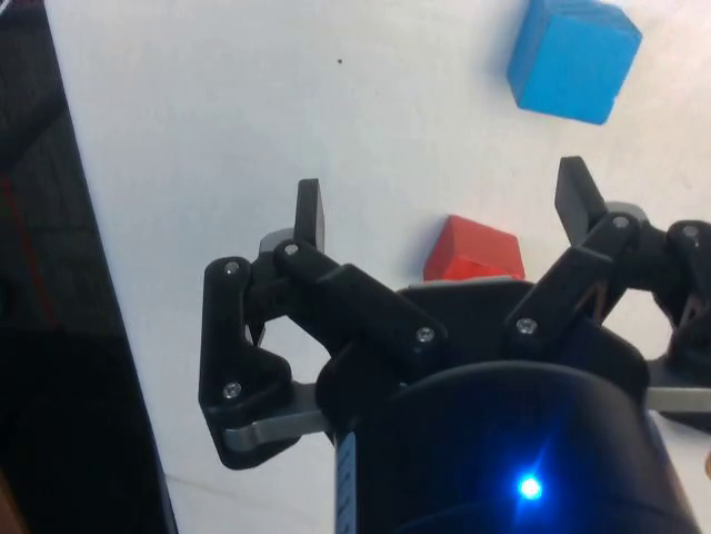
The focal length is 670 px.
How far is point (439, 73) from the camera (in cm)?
40.1
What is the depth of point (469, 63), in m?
0.397
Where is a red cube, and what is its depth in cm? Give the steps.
Position in the image: (473, 250)
Edge pixels: (433, 248), (519, 246)
Apparent span = √((519 - 433)² + (248 - 246)²) = 86 px
True span ≈ 5.8 cm
Depth = focal length · true span / apparent span = 670 · 5.8 / 86 = 45.2 cm
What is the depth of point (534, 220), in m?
0.457
